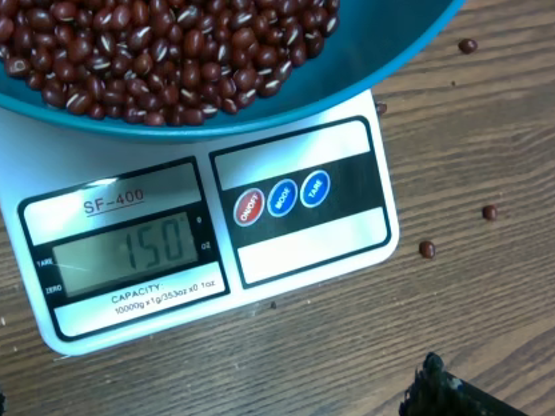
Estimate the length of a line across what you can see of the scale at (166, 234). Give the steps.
Physical span ≈ 15.1 cm
Edge pixels: (8, 231), (378, 130)
Apparent span = √((378 - 8)² + (231 - 130)²) = 384 px
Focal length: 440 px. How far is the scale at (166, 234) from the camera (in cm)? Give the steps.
Depth = focal length · physical span / apparent span = 440 · 15.1 / 384 = 17.3 cm
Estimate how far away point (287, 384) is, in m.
0.190
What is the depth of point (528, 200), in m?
0.212
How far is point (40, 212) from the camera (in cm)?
15.9
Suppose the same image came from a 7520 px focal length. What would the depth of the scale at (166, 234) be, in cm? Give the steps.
Depth = focal length · physical span / apparent span = 7520 · 15.1 / 384 = 295.7 cm
